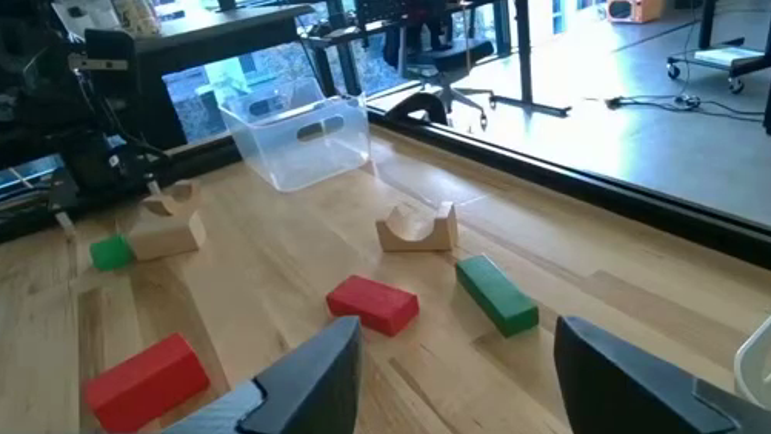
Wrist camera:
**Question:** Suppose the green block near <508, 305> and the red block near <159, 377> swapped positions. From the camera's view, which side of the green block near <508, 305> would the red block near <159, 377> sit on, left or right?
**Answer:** right

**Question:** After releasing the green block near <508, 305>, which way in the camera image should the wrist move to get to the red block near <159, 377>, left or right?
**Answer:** left

